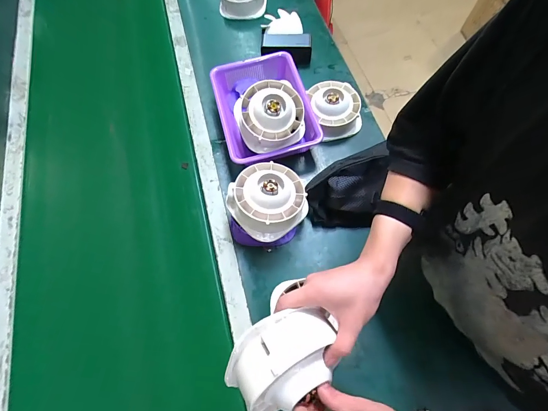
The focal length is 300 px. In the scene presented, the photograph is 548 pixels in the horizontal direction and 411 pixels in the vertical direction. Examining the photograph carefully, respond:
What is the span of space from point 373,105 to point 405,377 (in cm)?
139.5

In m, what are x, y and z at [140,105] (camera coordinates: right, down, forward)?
(-0.353, -0.265, 0.781)

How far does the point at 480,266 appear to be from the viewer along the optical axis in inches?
12.80

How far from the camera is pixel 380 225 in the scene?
37.1 cm

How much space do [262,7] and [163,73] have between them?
373 mm

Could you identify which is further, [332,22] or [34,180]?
[332,22]

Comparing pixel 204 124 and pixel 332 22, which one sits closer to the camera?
pixel 204 124

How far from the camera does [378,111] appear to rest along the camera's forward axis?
1586mm

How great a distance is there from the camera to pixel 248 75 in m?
0.732

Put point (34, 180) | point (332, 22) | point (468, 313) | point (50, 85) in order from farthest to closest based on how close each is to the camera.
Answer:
point (332, 22)
point (50, 85)
point (34, 180)
point (468, 313)

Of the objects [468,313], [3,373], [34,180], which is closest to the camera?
[468,313]

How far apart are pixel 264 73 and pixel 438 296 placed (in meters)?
0.611

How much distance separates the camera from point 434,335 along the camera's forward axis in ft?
1.783

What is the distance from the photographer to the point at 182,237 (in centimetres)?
72.8

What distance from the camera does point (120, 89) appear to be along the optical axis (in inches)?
30.72

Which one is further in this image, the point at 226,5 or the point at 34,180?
the point at 226,5

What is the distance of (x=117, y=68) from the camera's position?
2.603 feet

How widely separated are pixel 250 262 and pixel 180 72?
0.545 m

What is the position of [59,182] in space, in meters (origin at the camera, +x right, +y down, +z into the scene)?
(-0.492, -0.053, 0.679)

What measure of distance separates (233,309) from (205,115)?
18.40 inches

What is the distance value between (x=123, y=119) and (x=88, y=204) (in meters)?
0.233

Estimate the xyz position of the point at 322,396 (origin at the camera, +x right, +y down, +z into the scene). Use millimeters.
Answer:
(50, 201, 324)

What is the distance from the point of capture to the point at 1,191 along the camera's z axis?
0.665 m
